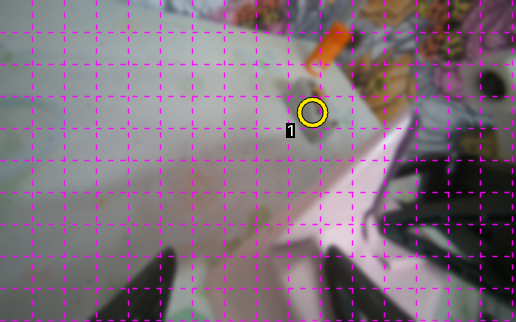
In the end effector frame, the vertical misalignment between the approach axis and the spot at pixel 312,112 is 3 mm up.
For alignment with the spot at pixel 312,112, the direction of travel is right.
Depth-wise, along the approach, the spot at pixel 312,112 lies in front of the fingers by 274 mm.
